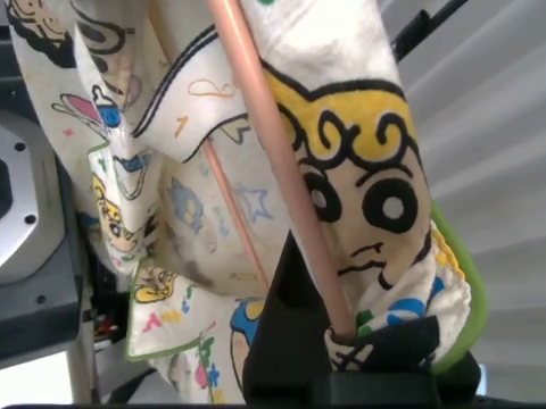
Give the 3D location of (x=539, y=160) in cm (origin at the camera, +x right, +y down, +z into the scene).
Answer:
(78.7, -13.0, 102.5)

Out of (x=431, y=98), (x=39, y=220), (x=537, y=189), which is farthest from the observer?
(x=431, y=98)

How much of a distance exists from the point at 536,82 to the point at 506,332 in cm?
80.4

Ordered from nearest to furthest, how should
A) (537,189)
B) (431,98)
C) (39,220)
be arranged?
(39,220) < (537,189) < (431,98)

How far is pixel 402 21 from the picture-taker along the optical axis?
1.354 m

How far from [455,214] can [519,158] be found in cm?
31.0

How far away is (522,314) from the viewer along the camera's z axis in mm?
1106

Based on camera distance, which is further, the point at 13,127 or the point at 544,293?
the point at 544,293

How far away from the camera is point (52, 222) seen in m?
0.312

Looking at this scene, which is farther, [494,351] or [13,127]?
[494,351]

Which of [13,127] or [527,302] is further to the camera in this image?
[527,302]

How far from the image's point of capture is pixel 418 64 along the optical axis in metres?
1.379

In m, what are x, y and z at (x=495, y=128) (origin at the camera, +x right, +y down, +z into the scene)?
(0.723, -0.247, 1.143)

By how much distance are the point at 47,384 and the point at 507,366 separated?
1.380 m

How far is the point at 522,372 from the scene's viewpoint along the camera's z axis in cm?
114.0

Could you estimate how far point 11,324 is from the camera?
11.64 inches

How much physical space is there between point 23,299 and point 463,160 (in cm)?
132.2

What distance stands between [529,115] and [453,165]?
0.317 m

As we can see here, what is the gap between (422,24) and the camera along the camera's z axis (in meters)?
0.645

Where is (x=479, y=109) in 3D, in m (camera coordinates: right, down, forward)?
(0.694, -0.321, 1.188)

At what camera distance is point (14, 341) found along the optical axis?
286 millimetres

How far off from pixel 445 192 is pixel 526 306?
470 mm

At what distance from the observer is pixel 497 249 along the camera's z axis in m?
1.184
